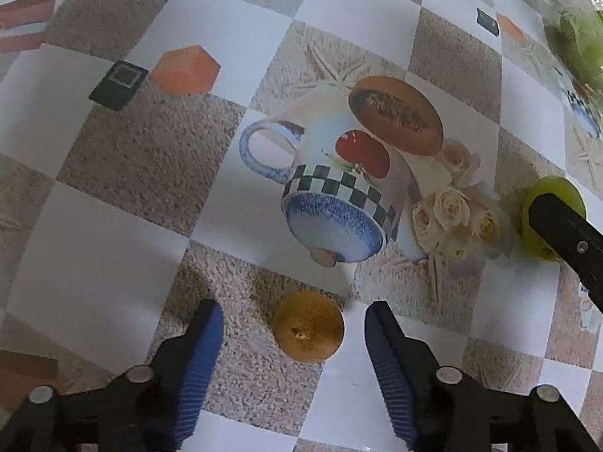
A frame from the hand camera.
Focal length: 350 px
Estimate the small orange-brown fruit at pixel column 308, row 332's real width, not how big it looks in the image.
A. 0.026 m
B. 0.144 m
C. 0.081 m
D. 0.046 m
A
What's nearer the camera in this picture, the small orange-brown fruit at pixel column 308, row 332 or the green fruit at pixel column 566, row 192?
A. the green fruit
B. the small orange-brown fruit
B
